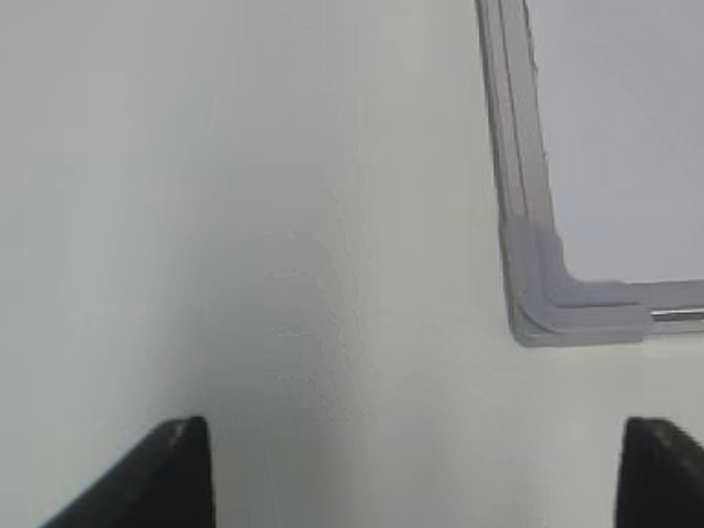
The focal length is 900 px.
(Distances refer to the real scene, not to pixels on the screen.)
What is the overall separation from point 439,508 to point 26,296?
175 millimetres

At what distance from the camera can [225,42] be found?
1.283 feet

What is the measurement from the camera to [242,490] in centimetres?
31.6

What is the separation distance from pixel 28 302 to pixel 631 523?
0.935 ft

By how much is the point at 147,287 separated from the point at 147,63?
0.105 meters

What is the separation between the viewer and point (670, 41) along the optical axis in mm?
374

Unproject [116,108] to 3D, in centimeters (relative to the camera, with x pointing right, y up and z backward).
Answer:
(-9.9, 6.5, -38.1)

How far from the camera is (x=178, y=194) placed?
0.363m

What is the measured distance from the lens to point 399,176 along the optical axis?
0.360m

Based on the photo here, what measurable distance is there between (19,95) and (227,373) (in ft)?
0.512

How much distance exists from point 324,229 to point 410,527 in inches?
4.60

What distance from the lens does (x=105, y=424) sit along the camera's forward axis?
0.328 metres

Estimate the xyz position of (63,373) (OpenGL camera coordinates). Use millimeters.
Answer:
(-106, -40, -337)

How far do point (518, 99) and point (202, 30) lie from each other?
0.141m

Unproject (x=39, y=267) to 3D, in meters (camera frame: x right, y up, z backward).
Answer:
(-0.121, -0.001, -0.354)

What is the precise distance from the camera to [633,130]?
358mm

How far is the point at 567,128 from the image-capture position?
361 millimetres

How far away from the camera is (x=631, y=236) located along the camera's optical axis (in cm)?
34.1
